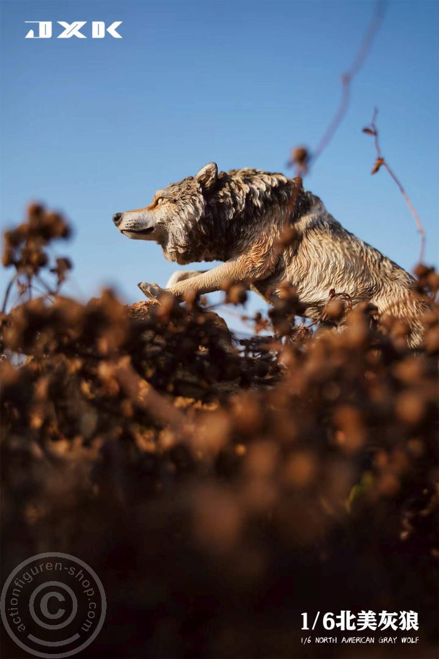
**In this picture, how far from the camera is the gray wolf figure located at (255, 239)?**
around 506 mm

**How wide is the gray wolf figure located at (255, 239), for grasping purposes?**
around 72 mm

